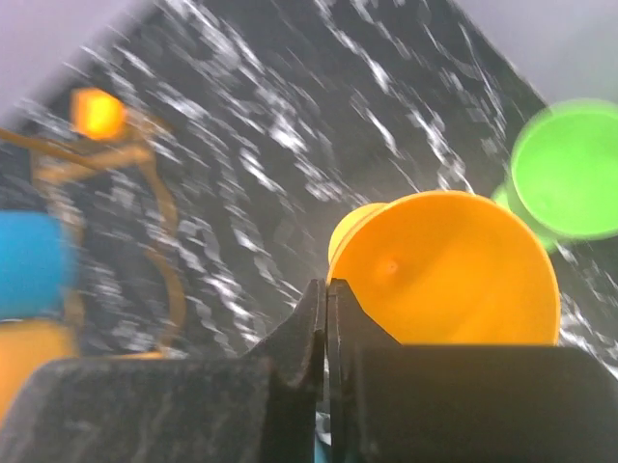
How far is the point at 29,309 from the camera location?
0.30 metres

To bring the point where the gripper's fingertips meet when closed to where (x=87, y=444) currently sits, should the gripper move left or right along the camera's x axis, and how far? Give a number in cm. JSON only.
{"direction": "left", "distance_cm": 1.8}

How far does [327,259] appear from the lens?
1.491 ft

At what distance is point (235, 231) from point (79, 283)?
0.22m

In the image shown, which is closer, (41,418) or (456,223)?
(41,418)

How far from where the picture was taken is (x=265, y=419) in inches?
1.33

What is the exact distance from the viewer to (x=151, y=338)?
50.4 centimetres

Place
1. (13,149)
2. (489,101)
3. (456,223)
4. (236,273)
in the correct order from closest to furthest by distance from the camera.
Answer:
(456,223), (489,101), (236,273), (13,149)

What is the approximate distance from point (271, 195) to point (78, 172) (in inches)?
10.90

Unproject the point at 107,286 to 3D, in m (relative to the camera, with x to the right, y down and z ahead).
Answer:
(-0.249, 0.069, 0.532)

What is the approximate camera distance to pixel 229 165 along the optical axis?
504mm

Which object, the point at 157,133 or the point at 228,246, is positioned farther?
the point at 157,133

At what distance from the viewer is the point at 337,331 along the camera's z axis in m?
0.09

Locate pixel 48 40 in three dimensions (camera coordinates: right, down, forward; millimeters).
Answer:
(-339, -250, 566)

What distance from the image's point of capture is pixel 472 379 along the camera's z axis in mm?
32

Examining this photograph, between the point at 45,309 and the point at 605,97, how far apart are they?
0.46m

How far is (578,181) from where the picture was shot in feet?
0.86

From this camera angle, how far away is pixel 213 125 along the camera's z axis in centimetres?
51.8

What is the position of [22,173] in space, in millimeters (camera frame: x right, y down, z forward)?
(-392, -80, 596)

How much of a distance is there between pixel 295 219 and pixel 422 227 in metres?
0.31

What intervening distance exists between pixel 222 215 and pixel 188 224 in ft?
0.15

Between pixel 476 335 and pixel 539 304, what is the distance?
3.2 centimetres

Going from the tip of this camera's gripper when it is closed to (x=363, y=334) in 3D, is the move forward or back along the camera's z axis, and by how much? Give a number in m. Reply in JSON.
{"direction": "back", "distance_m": 0.058}

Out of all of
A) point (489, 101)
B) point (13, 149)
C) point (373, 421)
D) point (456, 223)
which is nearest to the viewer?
point (373, 421)

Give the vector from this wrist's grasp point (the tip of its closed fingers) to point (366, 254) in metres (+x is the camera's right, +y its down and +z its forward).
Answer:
(0.022, -0.010, 0.024)

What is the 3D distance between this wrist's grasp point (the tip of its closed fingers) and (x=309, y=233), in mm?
315

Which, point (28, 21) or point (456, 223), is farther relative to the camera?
point (28, 21)
